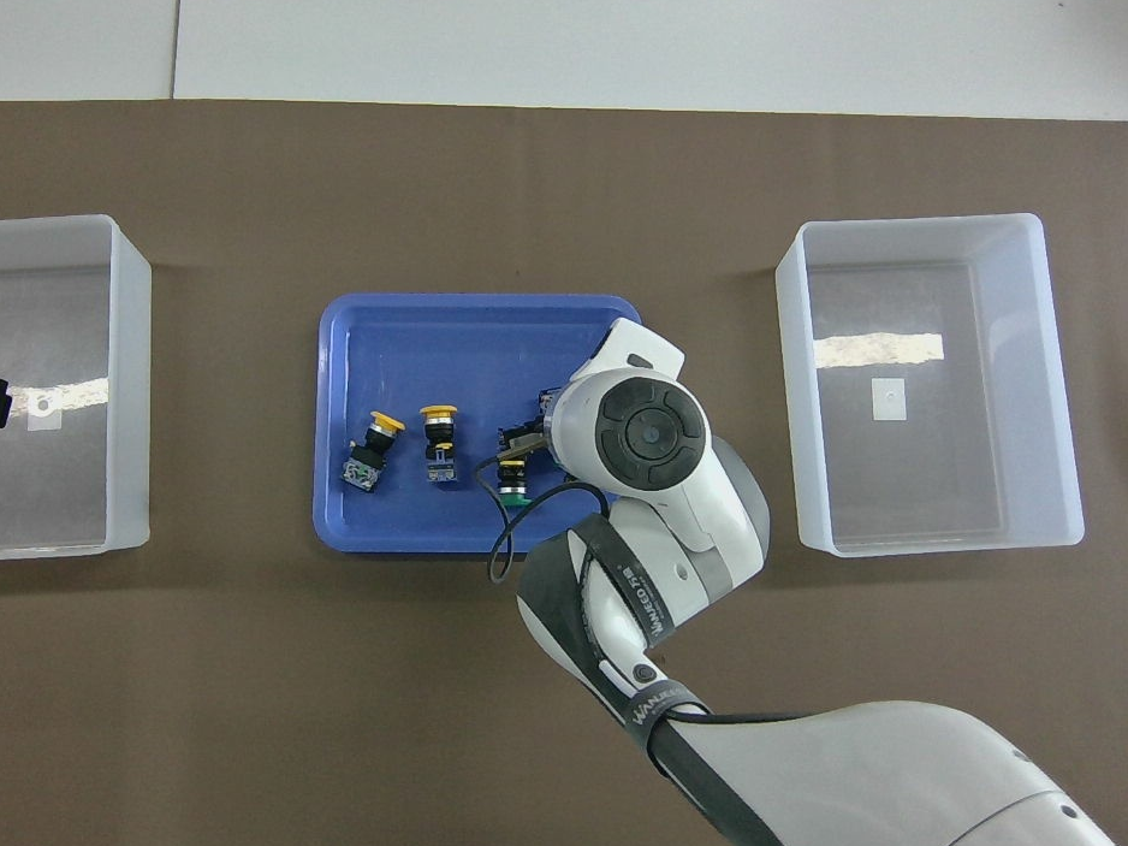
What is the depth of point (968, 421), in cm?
88.8
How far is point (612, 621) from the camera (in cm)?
53.5
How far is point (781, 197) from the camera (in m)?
0.923
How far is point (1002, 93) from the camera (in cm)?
94.0
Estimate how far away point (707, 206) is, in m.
0.923
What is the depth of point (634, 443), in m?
0.512
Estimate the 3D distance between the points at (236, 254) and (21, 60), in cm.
34.5
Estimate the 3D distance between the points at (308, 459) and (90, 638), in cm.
28.3
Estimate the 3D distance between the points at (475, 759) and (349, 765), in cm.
12.7
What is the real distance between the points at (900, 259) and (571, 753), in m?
0.634
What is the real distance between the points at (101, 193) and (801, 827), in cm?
91.0
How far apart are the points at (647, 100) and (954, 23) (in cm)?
37.2
